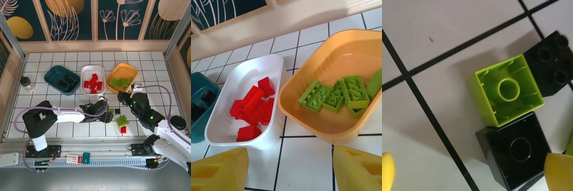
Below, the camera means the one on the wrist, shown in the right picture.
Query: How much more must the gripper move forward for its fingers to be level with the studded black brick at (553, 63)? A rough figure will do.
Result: 42 millimetres
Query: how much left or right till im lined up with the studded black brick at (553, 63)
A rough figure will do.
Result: Right by 52 millimetres
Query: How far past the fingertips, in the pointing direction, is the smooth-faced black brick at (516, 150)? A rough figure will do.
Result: 8 millimetres
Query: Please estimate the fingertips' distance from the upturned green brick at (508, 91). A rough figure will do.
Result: 47 millimetres
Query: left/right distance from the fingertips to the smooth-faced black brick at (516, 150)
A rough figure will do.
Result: Right by 26 millimetres
